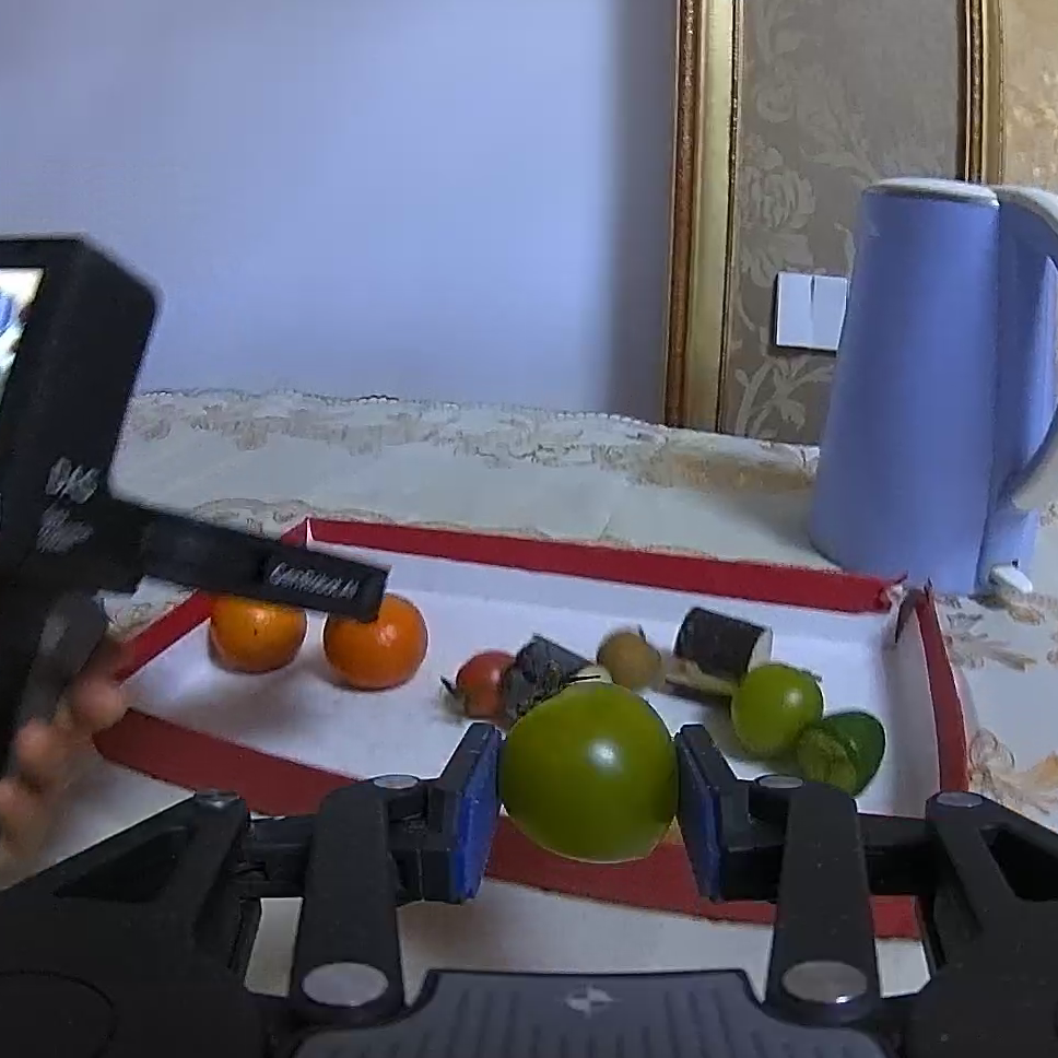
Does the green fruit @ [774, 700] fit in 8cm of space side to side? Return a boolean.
True
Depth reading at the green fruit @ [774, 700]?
Approximately 29.4cm
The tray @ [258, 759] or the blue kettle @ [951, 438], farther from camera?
The blue kettle
